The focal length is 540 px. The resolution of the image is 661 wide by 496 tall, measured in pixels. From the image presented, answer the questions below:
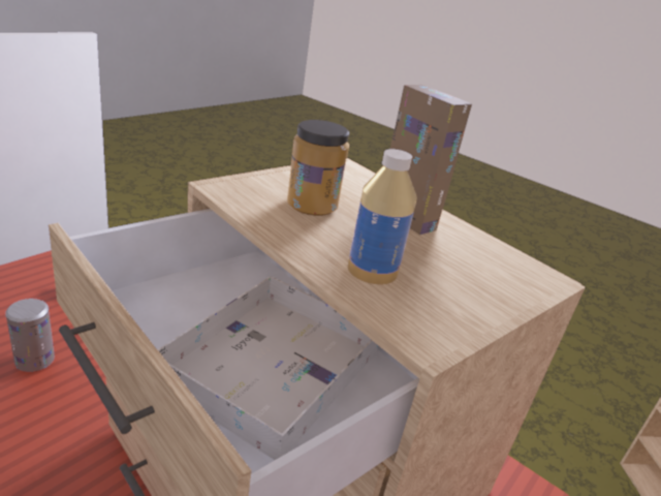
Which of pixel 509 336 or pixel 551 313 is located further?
pixel 551 313

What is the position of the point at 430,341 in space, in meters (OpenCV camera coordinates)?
(0.102, 0.096, 0.552)

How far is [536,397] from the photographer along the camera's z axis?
241.4cm

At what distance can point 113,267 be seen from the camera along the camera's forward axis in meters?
0.743

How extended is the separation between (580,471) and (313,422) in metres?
1.901

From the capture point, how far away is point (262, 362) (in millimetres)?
675

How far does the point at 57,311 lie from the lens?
1.134 meters

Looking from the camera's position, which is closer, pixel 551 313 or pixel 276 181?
pixel 551 313

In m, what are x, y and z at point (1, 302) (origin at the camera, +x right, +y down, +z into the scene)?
(-0.693, 0.114, 1.133)

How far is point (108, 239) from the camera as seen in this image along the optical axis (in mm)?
719

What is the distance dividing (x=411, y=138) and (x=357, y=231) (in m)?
0.194

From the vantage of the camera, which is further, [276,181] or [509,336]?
[276,181]

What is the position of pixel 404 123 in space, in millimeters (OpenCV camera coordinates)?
(102, -172, 742)

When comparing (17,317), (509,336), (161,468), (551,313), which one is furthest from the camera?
(17,317)

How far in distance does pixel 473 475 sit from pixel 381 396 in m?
0.237

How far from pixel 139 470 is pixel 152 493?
42mm

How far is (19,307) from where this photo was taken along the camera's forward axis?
94.4 centimetres

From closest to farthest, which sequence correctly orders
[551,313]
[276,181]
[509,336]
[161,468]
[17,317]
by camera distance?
[509,336]
[551,313]
[161,468]
[276,181]
[17,317]

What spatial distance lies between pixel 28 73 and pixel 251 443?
1237 millimetres

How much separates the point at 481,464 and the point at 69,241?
0.634m

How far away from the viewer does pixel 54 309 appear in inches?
44.80

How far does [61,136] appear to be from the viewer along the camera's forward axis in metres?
1.501

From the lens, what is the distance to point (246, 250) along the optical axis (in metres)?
0.896
